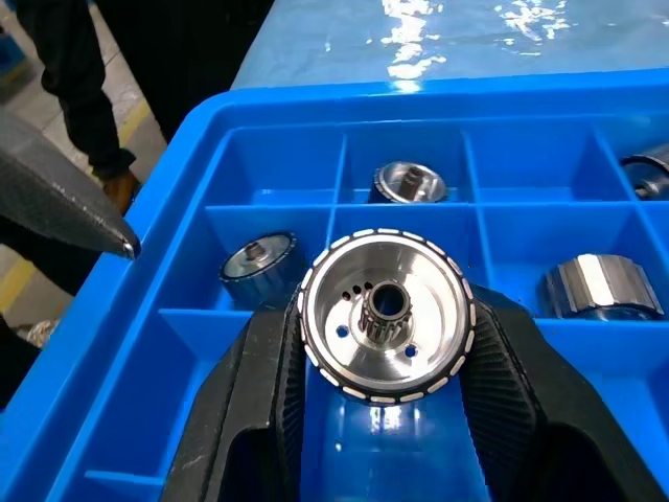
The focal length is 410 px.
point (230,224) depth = 16.3 cm
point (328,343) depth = 8.4 cm
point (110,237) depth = 9.1 cm
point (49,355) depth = 10.6 cm
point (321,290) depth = 8.6 cm
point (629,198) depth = 14.5 cm
